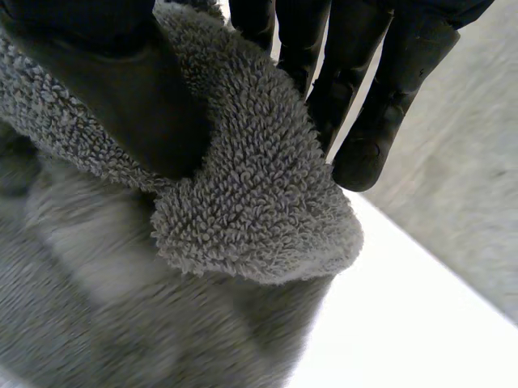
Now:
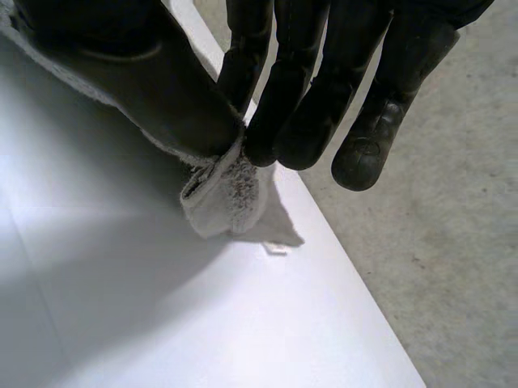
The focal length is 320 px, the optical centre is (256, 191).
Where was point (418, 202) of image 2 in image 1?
out of view
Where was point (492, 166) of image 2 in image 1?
out of view
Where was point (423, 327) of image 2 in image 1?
out of view
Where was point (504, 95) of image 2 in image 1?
out of view
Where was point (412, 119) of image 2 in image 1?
out of view
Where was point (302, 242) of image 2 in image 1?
out of view
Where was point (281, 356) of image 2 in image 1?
out of view
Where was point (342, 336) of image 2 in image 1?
out of view
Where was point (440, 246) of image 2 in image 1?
out of view
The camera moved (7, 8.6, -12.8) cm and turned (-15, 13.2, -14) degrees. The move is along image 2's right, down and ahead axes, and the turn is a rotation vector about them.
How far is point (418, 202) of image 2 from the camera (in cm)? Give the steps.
In image 1: out of view, so can't triangulate
Depth by eye ~ 57.3 cm
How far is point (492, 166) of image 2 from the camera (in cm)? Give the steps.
In image 1: out of view, so can't triangulate
Depth by eye ~ 51.9 cm
